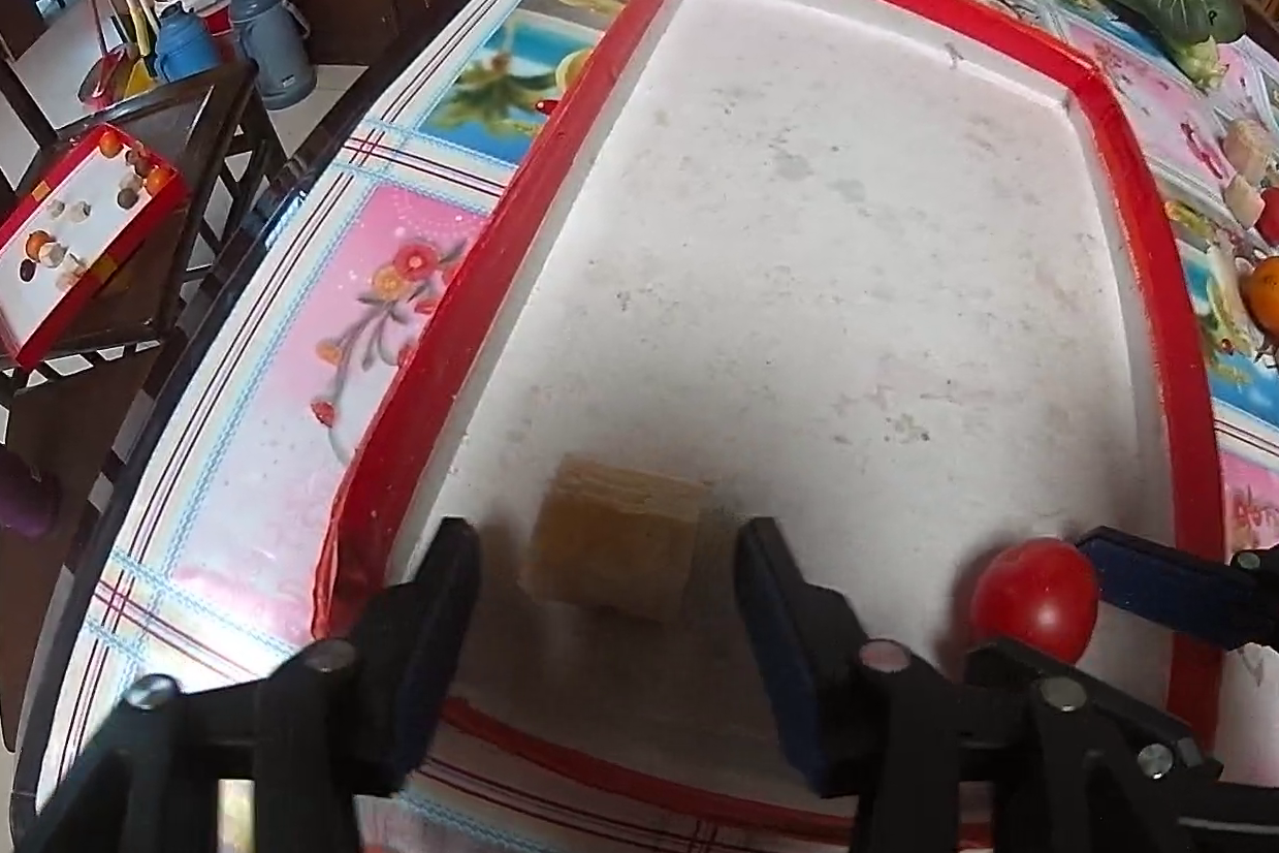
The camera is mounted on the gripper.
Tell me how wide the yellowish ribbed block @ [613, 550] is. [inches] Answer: 1.1 inches
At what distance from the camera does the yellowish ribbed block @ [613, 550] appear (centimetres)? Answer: 10.5 centimetres
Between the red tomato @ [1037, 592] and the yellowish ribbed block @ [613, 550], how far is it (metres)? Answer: 0.085 metres
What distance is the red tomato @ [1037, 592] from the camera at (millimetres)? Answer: 98 millimetres
